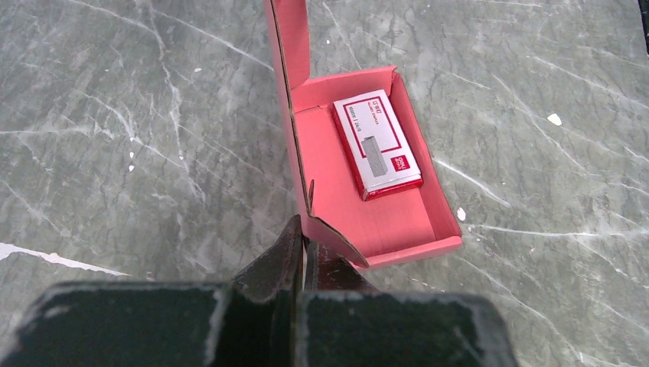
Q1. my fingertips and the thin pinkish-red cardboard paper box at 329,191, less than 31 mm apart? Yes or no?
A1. no

